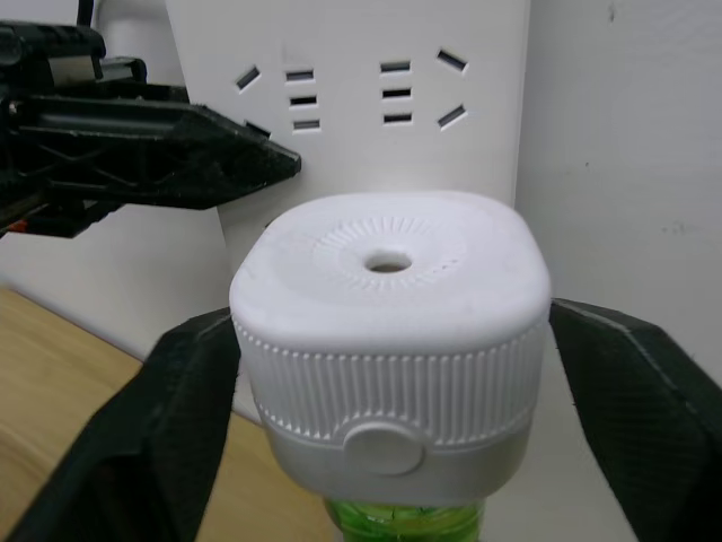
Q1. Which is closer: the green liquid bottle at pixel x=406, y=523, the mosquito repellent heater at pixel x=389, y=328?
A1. mosquito repellent heater

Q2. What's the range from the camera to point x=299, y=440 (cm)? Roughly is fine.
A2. 8

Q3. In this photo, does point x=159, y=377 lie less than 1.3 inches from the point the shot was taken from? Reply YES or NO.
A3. NO

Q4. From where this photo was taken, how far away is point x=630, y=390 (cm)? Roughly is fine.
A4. 7

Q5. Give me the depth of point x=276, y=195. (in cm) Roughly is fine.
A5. 14

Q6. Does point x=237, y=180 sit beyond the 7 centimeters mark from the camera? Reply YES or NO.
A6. YES

